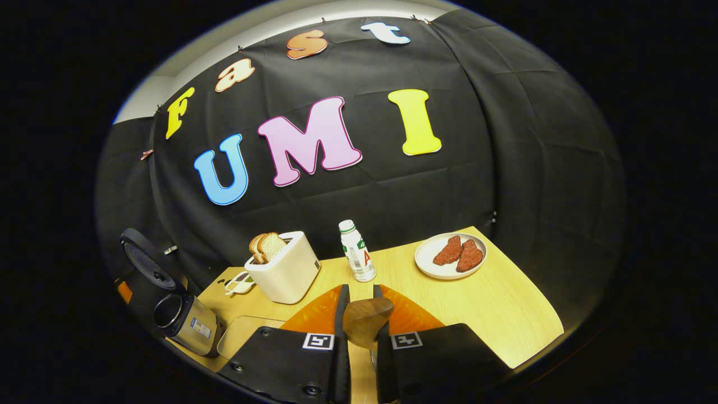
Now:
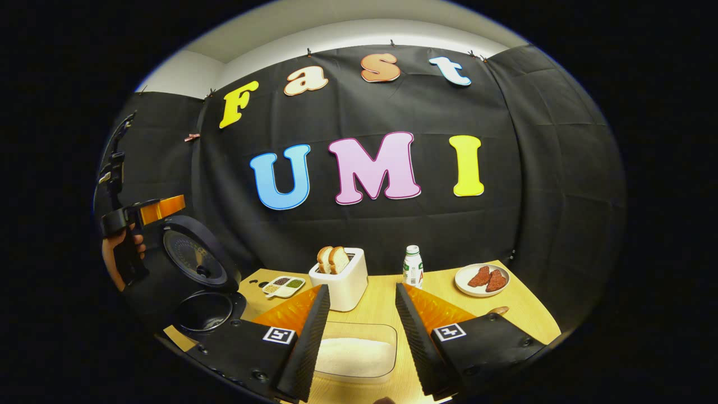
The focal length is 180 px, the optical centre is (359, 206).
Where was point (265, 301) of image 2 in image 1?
[227, 298]
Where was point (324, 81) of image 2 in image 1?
[251, 69]
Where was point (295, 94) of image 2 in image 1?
[225, 89]
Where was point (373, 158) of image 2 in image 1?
[303, 131]
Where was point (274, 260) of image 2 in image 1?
[236, 257]
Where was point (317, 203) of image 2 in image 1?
[259, 190]
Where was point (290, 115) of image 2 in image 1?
[221, 109]
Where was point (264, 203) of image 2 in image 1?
[213, 201]
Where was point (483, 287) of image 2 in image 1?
[453, 265]
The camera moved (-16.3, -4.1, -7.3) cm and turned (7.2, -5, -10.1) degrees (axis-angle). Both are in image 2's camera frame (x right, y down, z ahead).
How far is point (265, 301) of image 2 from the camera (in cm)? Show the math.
Match in image 1: (227, 298)
Lens distortion: too large to triangulate
Depth by eye ≈ 51.6 cm
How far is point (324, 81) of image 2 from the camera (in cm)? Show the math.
Match in image 1: (251, 69)
Lens distortion: too large to triangulate
Depth by eye ≈ 70.5 cm
